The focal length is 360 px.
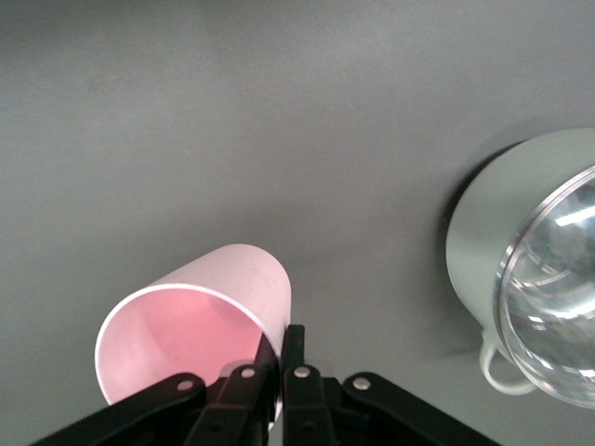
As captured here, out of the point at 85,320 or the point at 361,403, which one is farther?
the point at 85,320

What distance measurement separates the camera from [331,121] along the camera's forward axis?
0.390m

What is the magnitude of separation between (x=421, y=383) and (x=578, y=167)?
1.159 ft

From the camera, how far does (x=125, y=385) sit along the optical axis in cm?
15.1

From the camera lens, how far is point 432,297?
1.521 feet

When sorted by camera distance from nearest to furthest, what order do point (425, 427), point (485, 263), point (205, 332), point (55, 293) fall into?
point (425, 427) → point (205, 332) → point (485, 263) → point (55, 293)

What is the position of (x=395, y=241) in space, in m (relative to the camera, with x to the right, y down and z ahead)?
(0.116, 0.020, 0.437)

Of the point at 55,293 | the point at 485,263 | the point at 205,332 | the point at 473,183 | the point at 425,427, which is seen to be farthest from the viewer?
the point at 55,293

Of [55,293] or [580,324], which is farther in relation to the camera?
[55,293]

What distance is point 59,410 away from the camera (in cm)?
51.6

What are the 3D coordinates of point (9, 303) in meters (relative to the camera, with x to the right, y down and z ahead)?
(-0.373, 0.102, 0.458)

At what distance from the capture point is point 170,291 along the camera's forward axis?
197 mm

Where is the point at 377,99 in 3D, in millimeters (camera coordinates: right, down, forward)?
(83, -133, 384)

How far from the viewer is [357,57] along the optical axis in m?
0.370

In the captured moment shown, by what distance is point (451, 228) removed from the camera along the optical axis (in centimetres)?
40.4

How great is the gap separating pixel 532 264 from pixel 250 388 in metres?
0.407

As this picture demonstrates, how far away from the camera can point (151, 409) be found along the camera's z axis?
0.100 metres

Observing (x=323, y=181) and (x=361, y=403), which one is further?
(x=323, y=181)

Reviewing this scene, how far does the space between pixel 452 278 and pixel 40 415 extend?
60.3cm

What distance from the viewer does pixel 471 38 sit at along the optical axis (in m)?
0.365

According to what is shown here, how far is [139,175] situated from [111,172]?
3.3cm

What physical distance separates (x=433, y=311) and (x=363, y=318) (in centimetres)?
9.3

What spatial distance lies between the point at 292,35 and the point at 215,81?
0.092 meters
